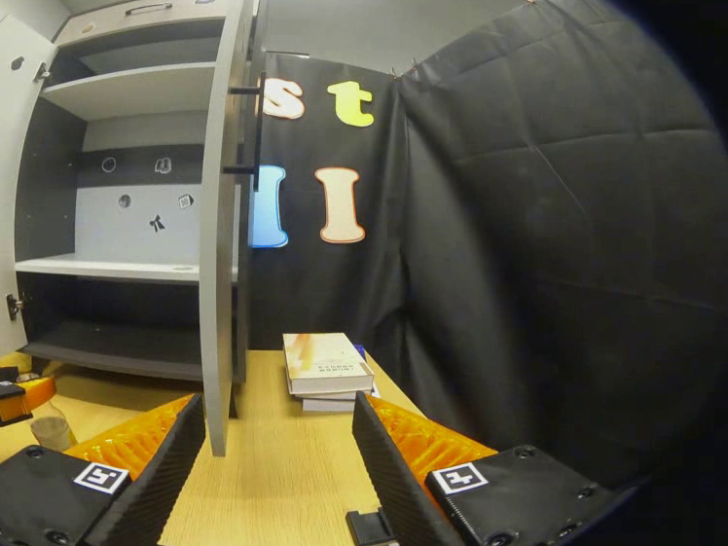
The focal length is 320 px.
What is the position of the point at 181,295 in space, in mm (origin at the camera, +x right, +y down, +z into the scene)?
(-500, 74, 750)

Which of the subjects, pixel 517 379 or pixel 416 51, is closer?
pixel 517 379

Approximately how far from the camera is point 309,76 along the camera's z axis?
1030 mm

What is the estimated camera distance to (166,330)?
691 mm

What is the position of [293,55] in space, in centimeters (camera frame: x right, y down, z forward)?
(-21.9, -105.1, 100.0)

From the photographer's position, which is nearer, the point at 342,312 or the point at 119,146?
the point at 119,146

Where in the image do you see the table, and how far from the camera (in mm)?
[278, 494], 371 mm

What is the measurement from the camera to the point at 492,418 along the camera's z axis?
0.811 metres

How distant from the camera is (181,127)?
0.655 m

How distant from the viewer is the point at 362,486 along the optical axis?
1.386ft

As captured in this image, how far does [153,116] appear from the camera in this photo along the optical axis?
605mm

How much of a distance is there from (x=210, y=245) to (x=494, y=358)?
87.2 cm

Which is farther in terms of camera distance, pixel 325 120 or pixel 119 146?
pixel 325 120

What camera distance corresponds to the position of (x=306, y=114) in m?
1.007

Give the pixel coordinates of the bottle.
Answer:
(53, 431)

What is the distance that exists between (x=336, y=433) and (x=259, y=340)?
0.534 metres

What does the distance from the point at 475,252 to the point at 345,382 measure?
0.586 m

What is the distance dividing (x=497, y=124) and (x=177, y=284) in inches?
43.13

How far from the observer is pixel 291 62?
0.995m
